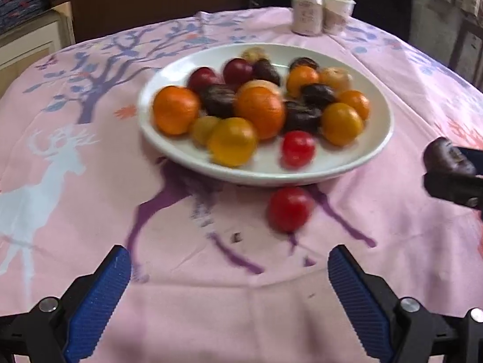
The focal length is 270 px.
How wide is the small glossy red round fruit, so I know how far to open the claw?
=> 2.9 cm
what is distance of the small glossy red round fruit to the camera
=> 17.3 cm
